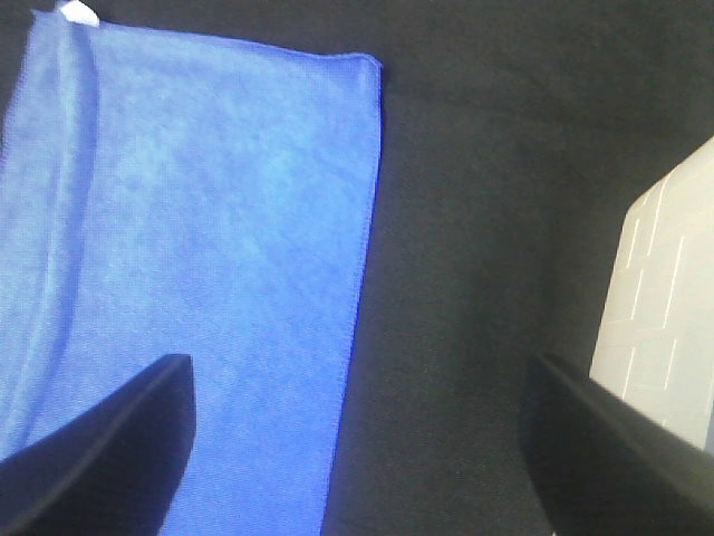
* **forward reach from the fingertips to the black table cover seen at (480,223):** 30.0 cm
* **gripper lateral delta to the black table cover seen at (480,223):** 10.0 cm right
